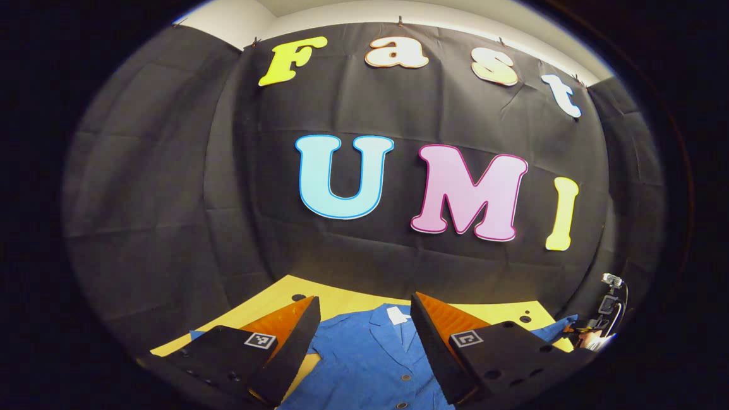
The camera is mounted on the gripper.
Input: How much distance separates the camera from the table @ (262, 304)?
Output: The range from the camera to the table @ (262, 304) is 54.3 cm.
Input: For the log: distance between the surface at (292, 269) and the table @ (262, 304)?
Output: A straight line from the surface at (292, 269) to the table @ (262, 304) would be 26.0 cm long.
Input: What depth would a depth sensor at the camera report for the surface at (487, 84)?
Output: By my estimate, the surface at (487, 84) is 51.9 cm from the camera.
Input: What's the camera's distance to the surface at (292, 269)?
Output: The z-distance from the camera to the surface at (292, 269) is 79.1 cm.
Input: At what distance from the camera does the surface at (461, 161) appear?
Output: The camera sees the surface at (461, 161) at a depth of 57.1 cm.
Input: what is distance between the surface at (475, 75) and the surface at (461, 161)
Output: The straight-line distance between the surface at (475, 75) and the surface at (461, 161) is 42.1 cm.
